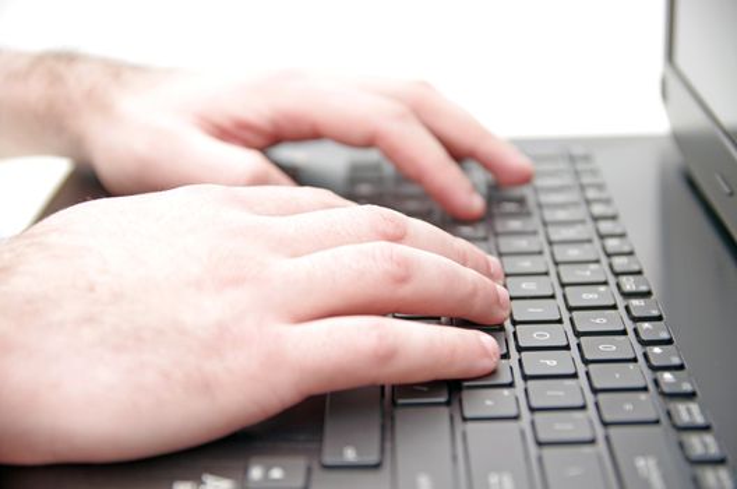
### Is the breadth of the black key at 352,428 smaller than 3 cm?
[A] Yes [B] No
[A] Yes

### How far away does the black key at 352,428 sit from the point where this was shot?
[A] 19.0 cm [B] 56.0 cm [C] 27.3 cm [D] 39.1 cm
[D] 39.1 cm

